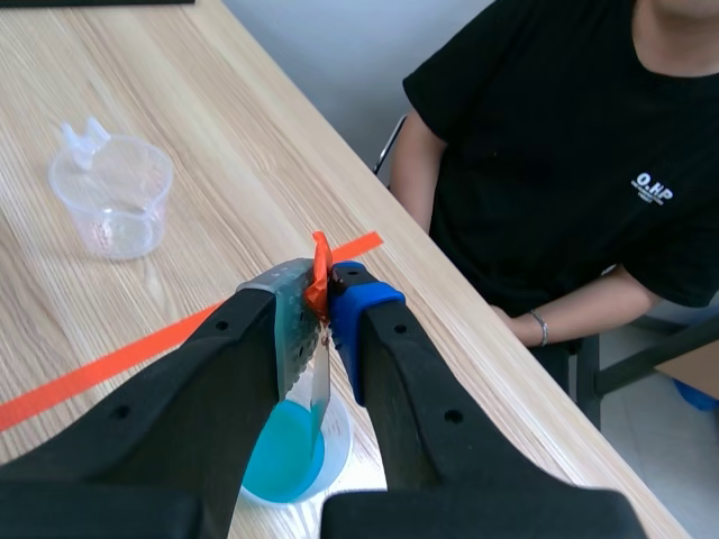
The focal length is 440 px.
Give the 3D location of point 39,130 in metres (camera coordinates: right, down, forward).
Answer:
(-0.354, -0.149, 0.470)

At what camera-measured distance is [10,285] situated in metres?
0.379

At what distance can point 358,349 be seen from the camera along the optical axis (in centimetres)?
10.6

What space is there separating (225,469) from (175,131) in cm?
53.0

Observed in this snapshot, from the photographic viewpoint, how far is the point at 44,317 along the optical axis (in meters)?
0.374

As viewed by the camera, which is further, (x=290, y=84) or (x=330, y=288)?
(x=290, y=84)

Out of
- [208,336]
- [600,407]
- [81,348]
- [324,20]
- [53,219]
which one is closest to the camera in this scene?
[208,336]

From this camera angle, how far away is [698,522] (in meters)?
1.283

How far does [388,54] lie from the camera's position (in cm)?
86.9

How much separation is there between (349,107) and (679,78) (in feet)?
2.062

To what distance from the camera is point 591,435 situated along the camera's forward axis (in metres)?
0.479

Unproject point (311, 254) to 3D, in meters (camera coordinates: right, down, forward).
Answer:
(-0.061, -0.015, 0.496)

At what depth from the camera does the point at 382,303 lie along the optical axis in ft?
0.332

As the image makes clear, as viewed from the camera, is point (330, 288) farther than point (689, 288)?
No

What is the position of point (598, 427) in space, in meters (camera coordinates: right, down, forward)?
(0.675, 0.465, 1.266)

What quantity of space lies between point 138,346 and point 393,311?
1.179ft

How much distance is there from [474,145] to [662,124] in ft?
0.792

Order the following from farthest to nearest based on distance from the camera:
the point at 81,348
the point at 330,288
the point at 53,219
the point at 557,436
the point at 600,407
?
the point at 600,407, the point at 557,436, the point at 53,219, the point at 81,348, the point at 330,288

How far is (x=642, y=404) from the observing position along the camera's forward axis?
145.5 centimetres

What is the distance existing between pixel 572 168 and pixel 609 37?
16.1cm

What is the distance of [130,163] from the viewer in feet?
1.345

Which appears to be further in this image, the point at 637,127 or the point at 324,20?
the point at 324,20

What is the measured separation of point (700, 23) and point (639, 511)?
1.705 ft
